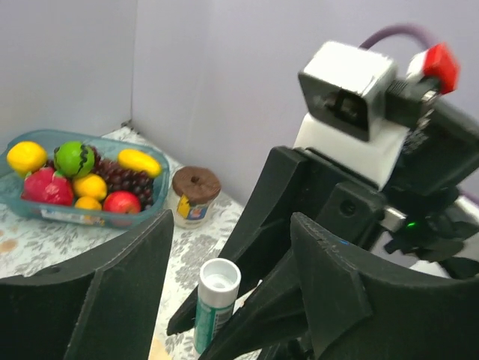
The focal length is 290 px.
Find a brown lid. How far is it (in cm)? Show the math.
Pixel: (195, 183)
Opposite edges: (172, 185), (220, 185)
Size in pixels = 220 - 172 = 48 px
True size ≈ 11.6 cm
Depth = focal length × true size / size in pixels = 290 × 11.6 / 48 = 70.1 cm
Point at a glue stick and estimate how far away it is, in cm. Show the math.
Pixel: (220, 275)
Opposite edges: (196, 306), (233, 311)
Size in pixels = √((233 - 196)² + (311 - 306)²) = 37 px
True size ≈ 1.8 cm
Depth = focal length × true size / size in pixels = 290 × 1.8 / 37 = 14.1 cm
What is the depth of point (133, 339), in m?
0.095
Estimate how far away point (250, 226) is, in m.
0.172
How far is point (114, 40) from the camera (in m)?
0.773
